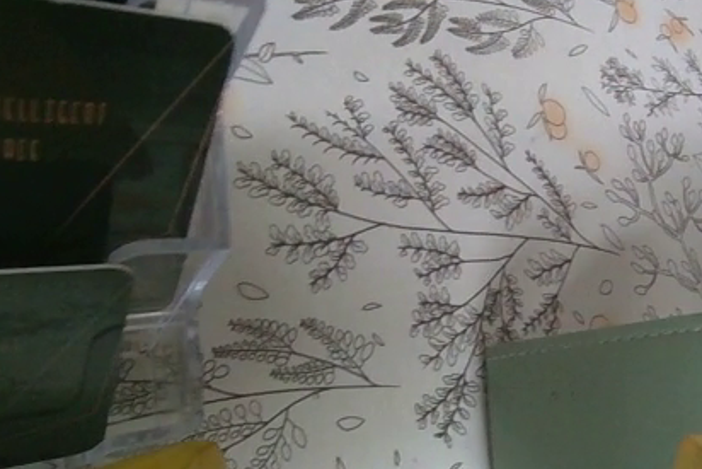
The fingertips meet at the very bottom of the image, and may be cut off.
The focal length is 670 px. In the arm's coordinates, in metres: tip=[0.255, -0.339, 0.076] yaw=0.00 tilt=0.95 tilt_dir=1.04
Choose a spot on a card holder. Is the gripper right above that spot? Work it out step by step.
Card holder: at (641, 463)
Going straight down, the gripper lands at: (290, 463)
Error right in the image ~ 0.057 m
Error up in the image ~ -0.001 m
Image right, in the arm's axes = (cos(yaw), sin(yaw)) = (cos(0.00), sin(0.00)) = (1.000, 0.000)
Image up, in the arm's axes = (-sin(yaw), cos(yaw)) = (0.000, 1.000)
Move = error right * image right + error up * image up = 0.057 * (1.000, 0.000) + (-0.001) * (0.000, 1.000) = (0.057, -0.001) m
Target = tip + move = (0.255, -0.339) + (0.057, -0.001) = (0.312, -0.340) m
Length of the move = sqrt(0.057**2 + (-0.001)**2) = 0.057 m
Lined up (within 0.02 m)? 0.057 >= 0.02, so no
